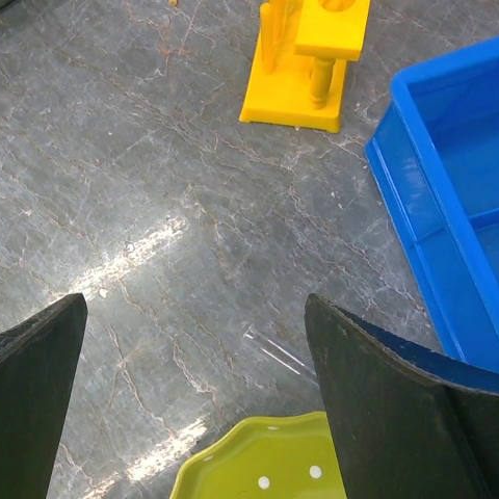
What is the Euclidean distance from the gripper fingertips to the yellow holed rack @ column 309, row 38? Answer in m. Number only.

0.183

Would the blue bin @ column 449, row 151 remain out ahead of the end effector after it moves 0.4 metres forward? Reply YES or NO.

NO

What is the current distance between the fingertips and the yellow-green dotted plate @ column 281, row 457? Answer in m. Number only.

0.177

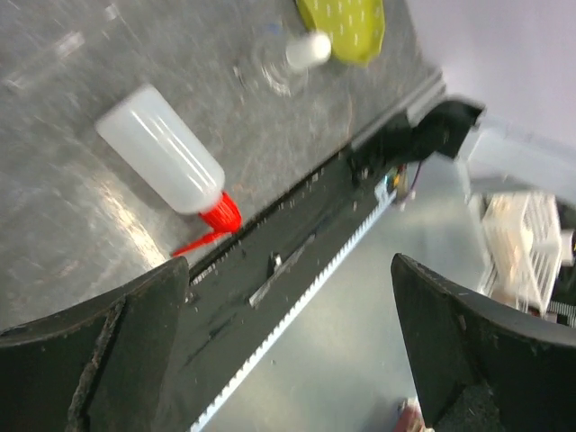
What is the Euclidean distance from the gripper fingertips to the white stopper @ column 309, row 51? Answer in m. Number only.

0.263

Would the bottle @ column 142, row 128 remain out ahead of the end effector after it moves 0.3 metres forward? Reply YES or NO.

NO

